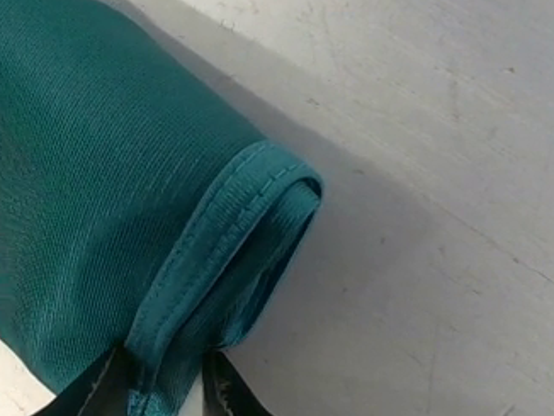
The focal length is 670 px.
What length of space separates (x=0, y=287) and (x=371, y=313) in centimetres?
8.2

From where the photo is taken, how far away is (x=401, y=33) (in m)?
0.110

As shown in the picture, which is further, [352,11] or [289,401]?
[289,401]

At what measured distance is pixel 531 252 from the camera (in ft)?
0.368

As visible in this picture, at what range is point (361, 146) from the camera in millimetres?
118

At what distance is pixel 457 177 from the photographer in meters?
0.113

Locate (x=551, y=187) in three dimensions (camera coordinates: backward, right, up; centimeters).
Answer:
(-10.8, 4.1, 0.3)

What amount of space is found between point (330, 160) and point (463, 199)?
23 mm

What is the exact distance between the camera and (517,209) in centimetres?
11.1

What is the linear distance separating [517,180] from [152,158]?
60 mm

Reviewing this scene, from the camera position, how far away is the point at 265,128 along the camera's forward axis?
12.4 centimetres

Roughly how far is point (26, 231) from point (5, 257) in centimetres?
1.1

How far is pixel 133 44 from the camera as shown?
4.85 inches

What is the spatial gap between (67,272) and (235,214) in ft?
0.148

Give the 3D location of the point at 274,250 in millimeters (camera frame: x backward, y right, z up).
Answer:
(-117, -1, -8)

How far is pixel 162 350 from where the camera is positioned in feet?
0.418

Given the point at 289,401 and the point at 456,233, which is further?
the point at 289,401

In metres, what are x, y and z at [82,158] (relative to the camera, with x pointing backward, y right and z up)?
(-0.122, -0.036, 0.009)

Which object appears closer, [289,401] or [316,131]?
[316,131]

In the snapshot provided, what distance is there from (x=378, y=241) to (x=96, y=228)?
53 millimetres

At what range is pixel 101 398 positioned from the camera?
11.0 cm
